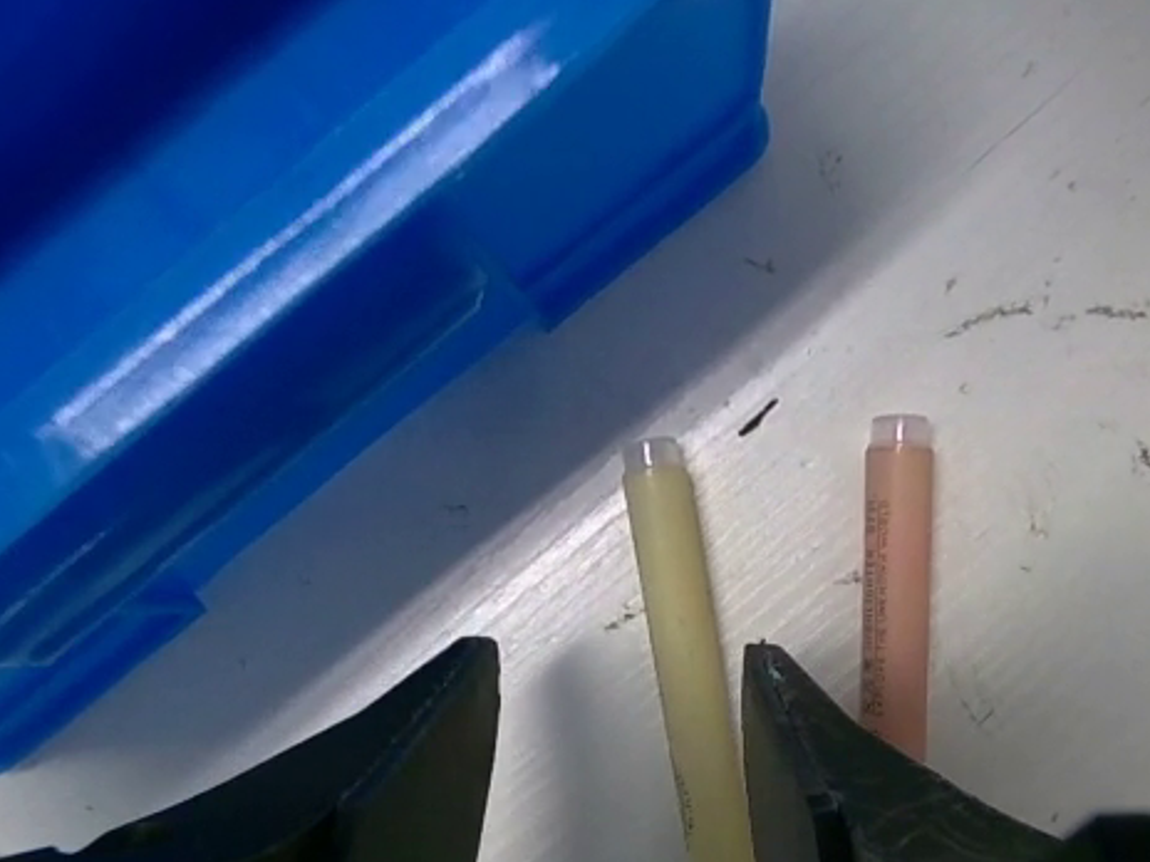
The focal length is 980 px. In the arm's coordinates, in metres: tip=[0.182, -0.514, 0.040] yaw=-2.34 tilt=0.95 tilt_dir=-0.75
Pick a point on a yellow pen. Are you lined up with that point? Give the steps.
Yellow pen: at (660, 501)
Going straight down, the gripper lands at: (625, 656)
Error right in the picture ≈ 0.007 m
Error up in the picture ≈ 0.027 m
Picture right, in the arm's axes = (cos(yaw), sin(yaw)) = (cos(-2.34), sin(-2.34)) = (-0.696, -0.718)
Picture up, in the arm's axes = (-sin(yaw), cos(yaw)) = (0.718, -0.696)
Move = error right × picture right + error up × picture up = 0.007 × (-0.696, -0.718) + 0.027 × (0.718, -0.696) = (0.015, -0.024) m
Target = tip + move = (0.182, -0.514) + (0.015, -0.024) = (0.197, -0.538) m
Distance to move = √(0.015² + (-0.024)²) = 0.028 m
Lined up (within 0.02 m)? 0.028 ≥ 0.02, so no
